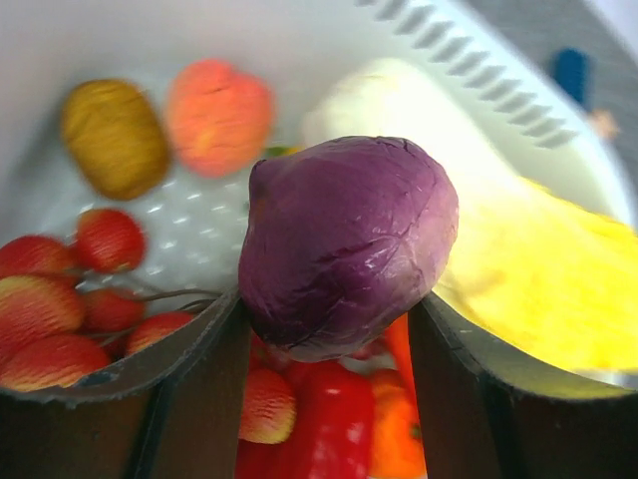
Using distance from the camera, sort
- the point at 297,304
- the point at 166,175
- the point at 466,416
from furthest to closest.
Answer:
the point at 166,175 → the point at 297,304 → the point at 466,416

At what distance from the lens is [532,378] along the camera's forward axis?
7.0 cm

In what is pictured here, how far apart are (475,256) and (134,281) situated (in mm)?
189

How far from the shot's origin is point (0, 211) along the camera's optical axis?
228 millimetres

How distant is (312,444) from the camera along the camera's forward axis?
221mm

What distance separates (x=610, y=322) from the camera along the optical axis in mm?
188

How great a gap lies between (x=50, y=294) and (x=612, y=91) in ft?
2.00

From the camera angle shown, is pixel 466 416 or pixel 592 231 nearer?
pixel 466 416

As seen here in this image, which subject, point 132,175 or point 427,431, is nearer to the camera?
point 427,431

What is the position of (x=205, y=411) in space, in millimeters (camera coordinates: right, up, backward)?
(-24, -37, -92)

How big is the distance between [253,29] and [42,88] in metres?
0.11

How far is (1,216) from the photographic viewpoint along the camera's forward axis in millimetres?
230

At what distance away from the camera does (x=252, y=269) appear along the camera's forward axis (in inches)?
4.67

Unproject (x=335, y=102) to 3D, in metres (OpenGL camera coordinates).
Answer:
(0.008, 0.062, -0.194)

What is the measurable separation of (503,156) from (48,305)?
9.73 inches

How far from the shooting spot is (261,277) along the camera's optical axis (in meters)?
0.12

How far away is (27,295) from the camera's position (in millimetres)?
190
